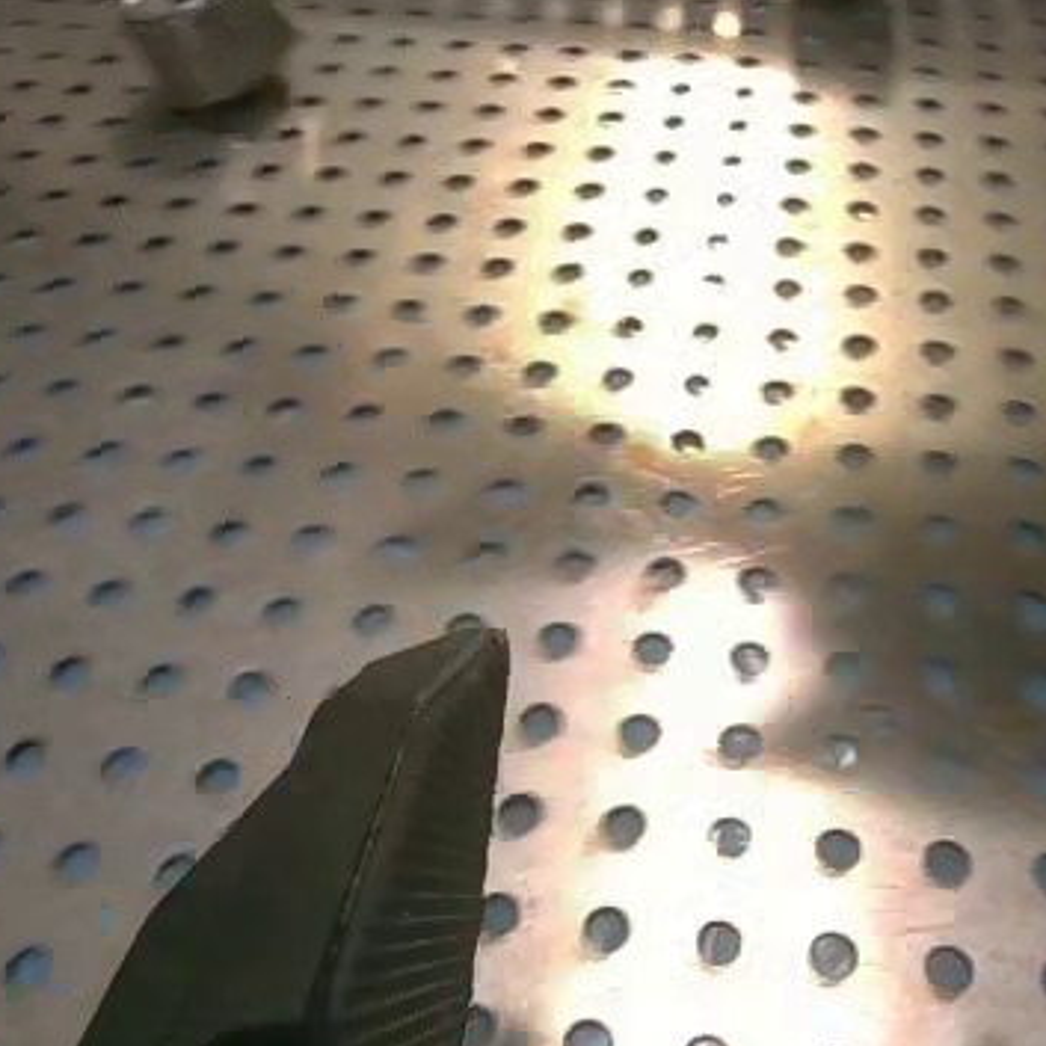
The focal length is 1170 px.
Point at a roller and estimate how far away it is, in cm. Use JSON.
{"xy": [205, 28], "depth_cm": 27.6}
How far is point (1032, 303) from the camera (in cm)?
23.4
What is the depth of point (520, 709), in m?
0.18
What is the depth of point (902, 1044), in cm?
14.4
